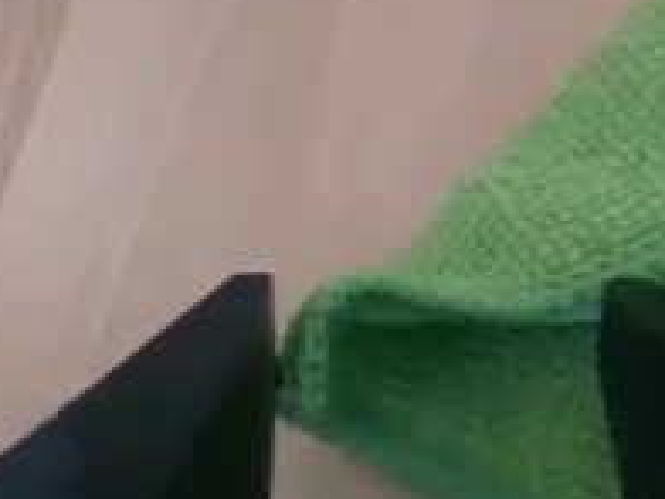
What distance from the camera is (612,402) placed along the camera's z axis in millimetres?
106

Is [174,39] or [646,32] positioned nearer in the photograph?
[646,32]

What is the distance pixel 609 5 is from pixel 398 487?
0.068 meters

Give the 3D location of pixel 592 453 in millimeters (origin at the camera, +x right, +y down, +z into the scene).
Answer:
(27, 21, 115)

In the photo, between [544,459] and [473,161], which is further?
[473,161]

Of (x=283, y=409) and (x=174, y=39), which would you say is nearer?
(x=283, y=409)

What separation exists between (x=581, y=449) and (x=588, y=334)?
0.48 inches

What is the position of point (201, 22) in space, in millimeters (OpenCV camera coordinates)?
(-20, -35, 167)

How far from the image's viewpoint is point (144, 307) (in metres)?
0.149

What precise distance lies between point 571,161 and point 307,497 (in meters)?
0.049

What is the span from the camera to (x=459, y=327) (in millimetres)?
122

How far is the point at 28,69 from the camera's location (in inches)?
6.92

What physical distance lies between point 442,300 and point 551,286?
0.011m

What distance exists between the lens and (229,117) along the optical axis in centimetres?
15.7

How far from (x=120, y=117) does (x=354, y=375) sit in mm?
63

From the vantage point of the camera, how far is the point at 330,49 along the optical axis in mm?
156

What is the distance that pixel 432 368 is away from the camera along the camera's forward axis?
12.3 cm

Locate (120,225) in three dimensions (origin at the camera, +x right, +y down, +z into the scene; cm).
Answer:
(-3.0, -0.4, 15.6)

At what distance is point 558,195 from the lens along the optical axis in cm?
12.0

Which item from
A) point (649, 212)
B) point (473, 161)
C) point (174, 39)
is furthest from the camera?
point (174, 39)

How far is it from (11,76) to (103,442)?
11.9cm

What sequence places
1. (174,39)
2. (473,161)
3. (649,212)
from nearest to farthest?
(649,212) < (473,161) < (174,39)

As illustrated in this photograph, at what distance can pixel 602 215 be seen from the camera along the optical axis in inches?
4.59
